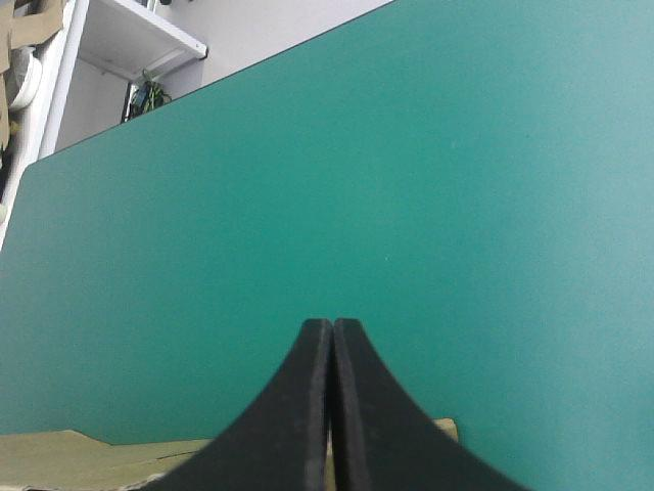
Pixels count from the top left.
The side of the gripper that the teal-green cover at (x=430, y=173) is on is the right.
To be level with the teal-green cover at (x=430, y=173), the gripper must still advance 9 inches.
